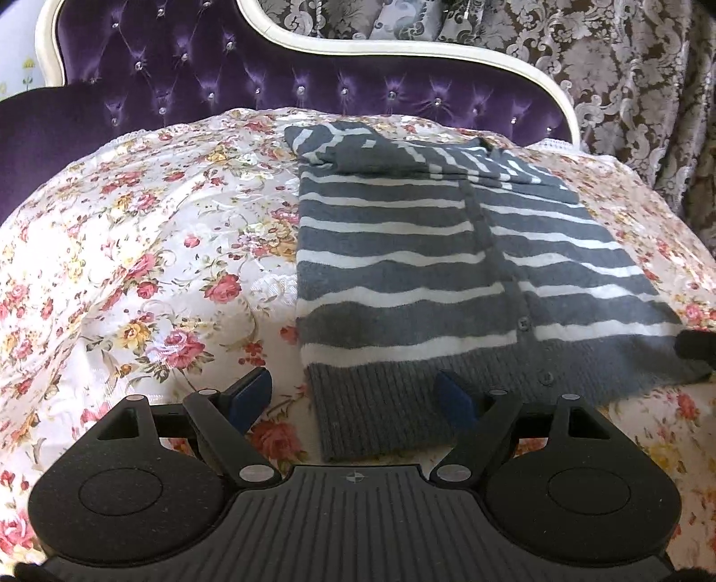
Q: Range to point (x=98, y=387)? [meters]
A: 0.113 meters
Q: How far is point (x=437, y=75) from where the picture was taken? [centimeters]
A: 54.5 centimeters
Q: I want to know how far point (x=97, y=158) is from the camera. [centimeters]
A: 34.2 centimeters
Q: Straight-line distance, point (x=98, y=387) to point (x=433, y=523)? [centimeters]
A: 14.4 centimeters
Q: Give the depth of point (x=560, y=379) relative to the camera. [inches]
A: 5.6 inches
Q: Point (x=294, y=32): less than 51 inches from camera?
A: yes
